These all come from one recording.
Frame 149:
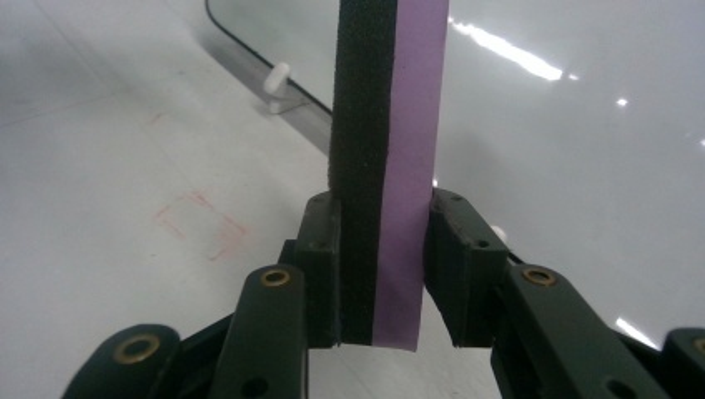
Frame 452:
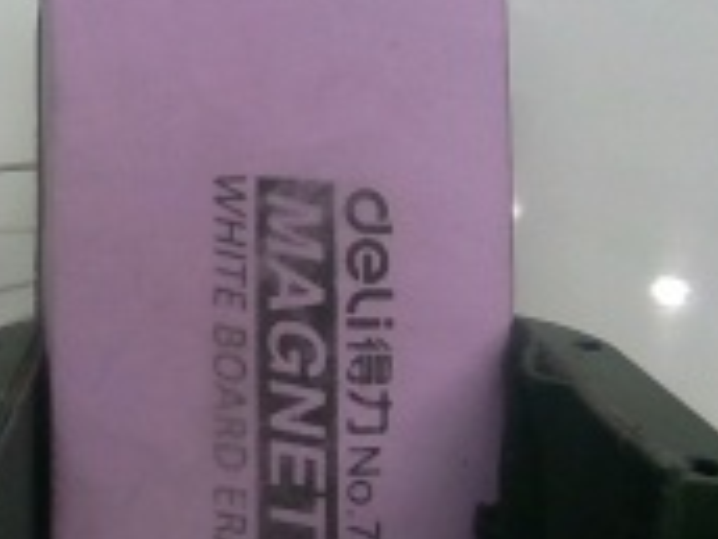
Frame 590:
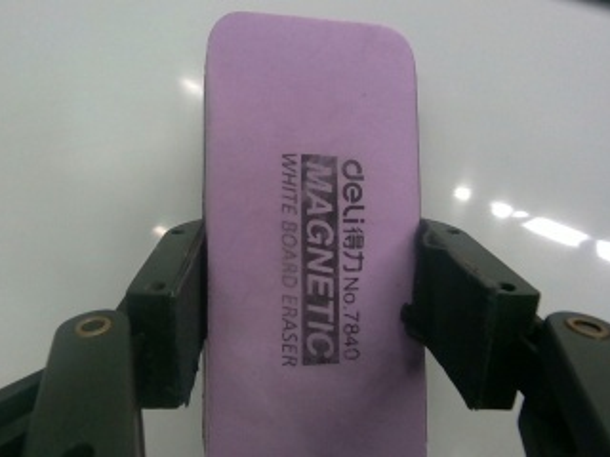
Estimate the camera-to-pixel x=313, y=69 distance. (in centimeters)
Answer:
8.9 centimetres.
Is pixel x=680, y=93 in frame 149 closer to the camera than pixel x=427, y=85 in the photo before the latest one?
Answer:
Nope.
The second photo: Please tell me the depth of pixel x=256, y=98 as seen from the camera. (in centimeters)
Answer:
8.7 centimetres.
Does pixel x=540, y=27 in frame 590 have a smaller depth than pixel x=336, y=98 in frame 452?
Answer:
Nope.
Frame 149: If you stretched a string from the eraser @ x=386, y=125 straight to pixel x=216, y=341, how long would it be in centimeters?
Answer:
5.7 centimetres.
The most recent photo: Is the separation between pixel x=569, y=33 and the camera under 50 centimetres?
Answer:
Yep.
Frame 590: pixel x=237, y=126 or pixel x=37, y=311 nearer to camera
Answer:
Pixel x=237, y=126.
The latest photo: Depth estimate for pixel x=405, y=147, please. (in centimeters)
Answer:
9.2 centimetres.
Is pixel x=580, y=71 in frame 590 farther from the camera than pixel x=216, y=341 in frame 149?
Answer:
Yep.
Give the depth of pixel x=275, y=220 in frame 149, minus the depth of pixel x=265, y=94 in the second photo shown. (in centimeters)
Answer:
11.4 centimetres.
